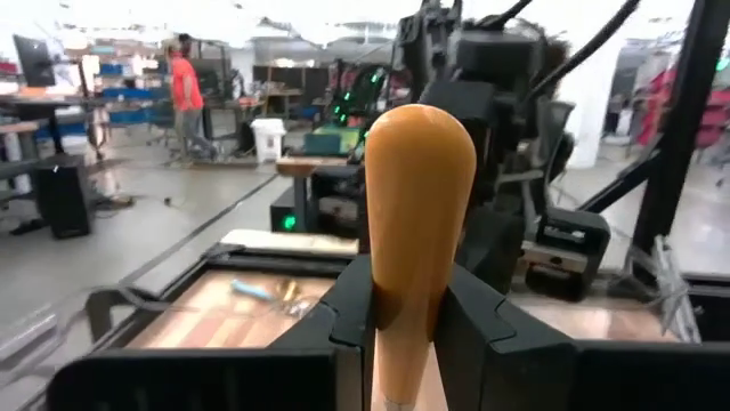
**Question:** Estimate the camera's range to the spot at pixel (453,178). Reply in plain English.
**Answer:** 6.4 cm.

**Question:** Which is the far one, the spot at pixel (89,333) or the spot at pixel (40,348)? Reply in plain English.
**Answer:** The spot at pixel (89,333), I'd say.

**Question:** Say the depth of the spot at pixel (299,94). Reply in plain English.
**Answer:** 526.0 cm.

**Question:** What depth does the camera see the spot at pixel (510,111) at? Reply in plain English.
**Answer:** It's roughly 21.6 cm from the lens.

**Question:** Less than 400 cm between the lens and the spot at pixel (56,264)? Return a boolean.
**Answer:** True

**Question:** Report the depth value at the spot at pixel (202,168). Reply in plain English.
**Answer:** That's 507.9 cm.

